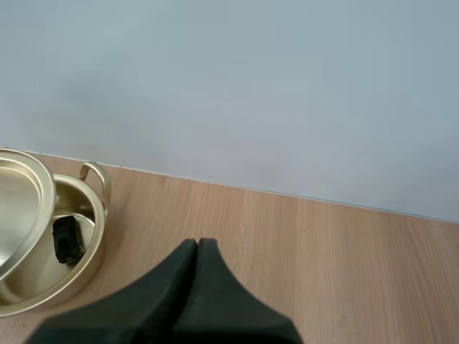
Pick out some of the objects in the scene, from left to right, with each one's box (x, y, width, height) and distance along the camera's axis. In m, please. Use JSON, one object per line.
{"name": "gold pot lid", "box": [0, 148, 56, 132], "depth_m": 0.270}
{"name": "small black object", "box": [53, 216, 31, 48], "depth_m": 0.354}

